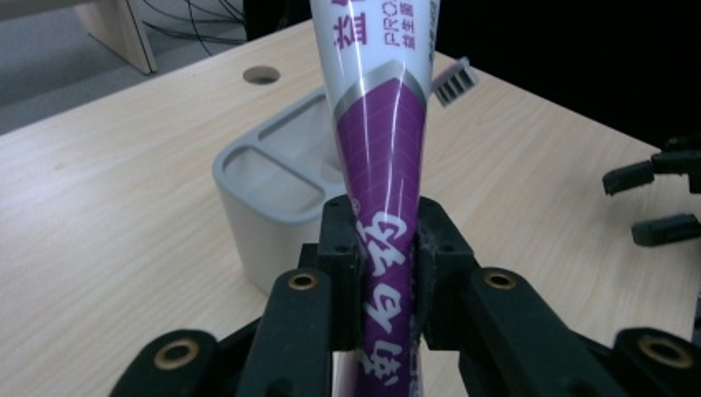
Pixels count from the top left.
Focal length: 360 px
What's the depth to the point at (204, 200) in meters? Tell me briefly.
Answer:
Depth: 0.330 meters.
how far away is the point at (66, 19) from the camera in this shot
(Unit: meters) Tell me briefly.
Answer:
About 1.894 meters.
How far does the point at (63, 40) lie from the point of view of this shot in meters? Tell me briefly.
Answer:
Looks like 1.745 meters.
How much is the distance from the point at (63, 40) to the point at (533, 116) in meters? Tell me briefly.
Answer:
Estimated: 2.185 meters.
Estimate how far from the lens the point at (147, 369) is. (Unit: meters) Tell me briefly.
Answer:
The depth is 0.053 meters.
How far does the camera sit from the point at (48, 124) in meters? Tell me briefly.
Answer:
Approximately 0.381 meters.
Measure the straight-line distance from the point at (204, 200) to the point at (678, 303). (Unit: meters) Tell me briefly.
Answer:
Somewhere around 0.424 meters.
